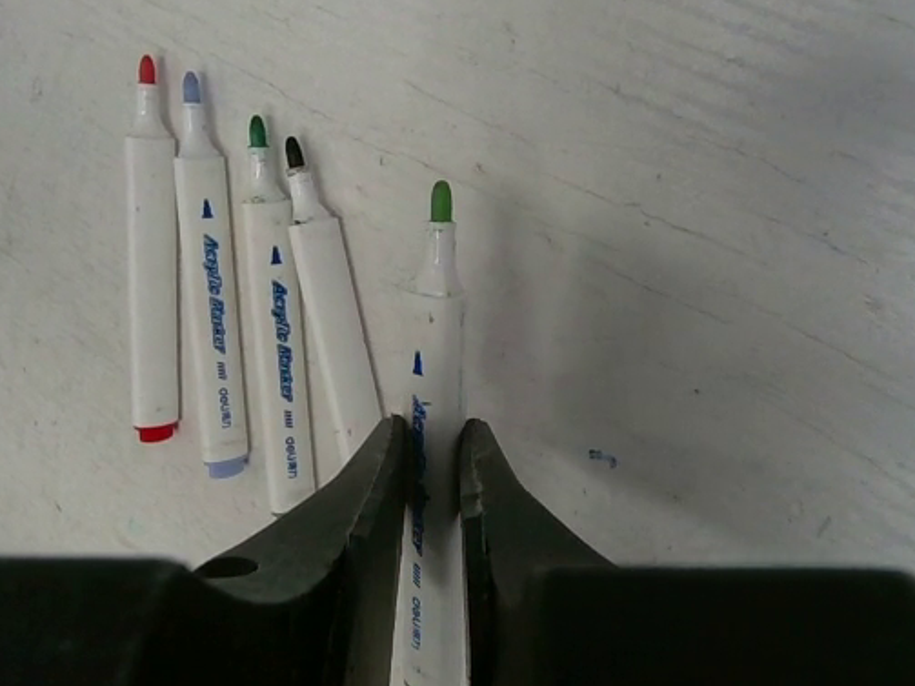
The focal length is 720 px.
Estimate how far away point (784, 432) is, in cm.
14.6
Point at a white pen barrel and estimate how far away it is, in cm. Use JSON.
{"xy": [317, 244], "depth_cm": 17.2}
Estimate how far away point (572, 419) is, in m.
0.166
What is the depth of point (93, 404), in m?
0.243
